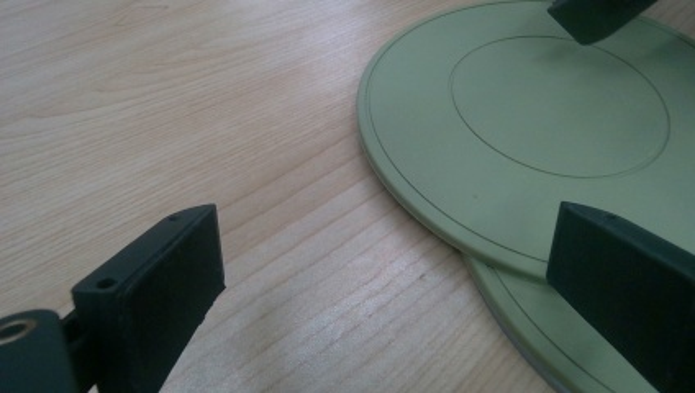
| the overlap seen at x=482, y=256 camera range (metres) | 0.113 |
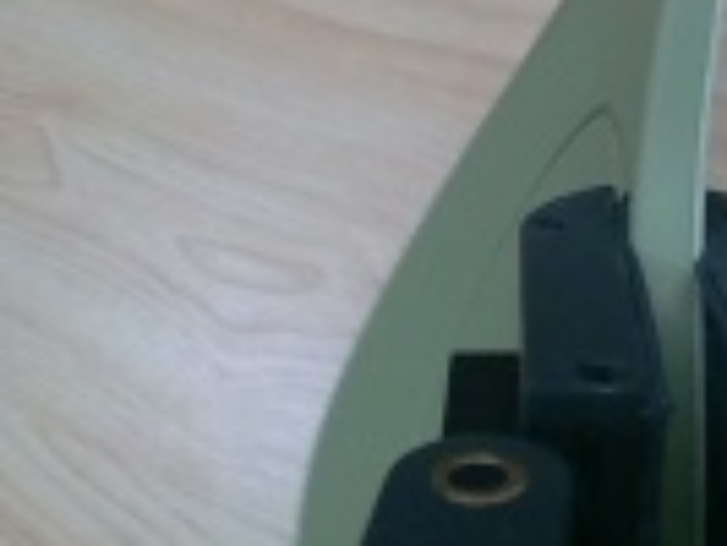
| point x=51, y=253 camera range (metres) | 0.280 |
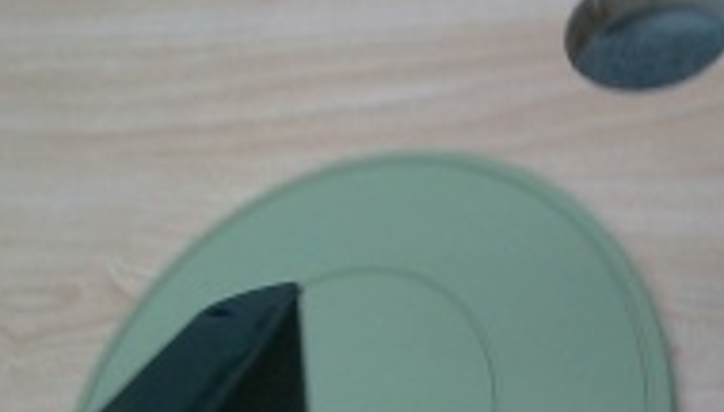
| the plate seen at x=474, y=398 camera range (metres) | 0.191 |
